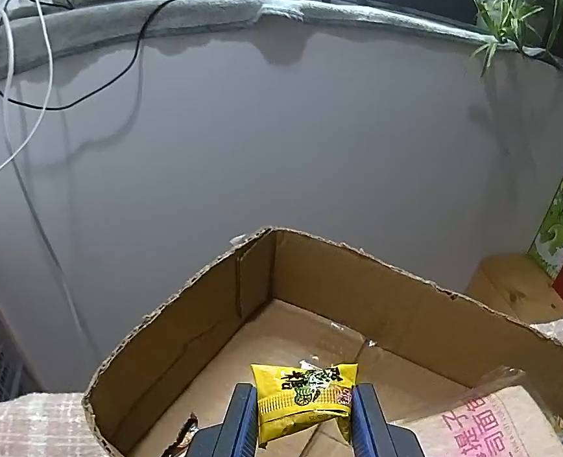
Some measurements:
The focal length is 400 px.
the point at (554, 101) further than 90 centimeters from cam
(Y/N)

N

